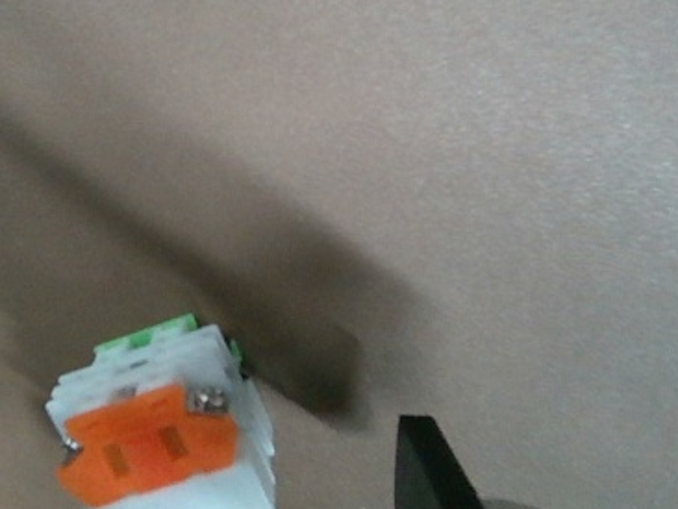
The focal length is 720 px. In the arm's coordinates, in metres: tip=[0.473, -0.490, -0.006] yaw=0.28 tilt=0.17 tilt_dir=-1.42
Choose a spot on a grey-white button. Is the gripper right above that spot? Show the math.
Grey-white button: pixel (169, 446)
Going straight down, the gripper lands at: (192, 456)
Error right in the picture ≈ -0.001 m
Error up in the picture ≈ 0.022 m
Picture right, in the arm's axes = (cos(yaw), sin(yaw)) = (cos(0.28), sin(0.28)) = (0.961, 0.276)
Picture up, in the arm's axes = (-sin(yaw), cos(yaw)) = (-0.276, 0.961)
Move = error right × picture right + error up × picture up = -0.001 × (0.961, 0.276) + 0.022 × (-0.276, 0.961) = (-0.007, 0.021) m
Target = tip + move = (0.473, -0.490) + (-0.007, 0.021) = (0.466, -0.469) m
Length of the move = √((-0.007)² + 0.021²) = 0.022 m
Lined up (within 0.02 m)? 0.022 ≥ 0.02, so no
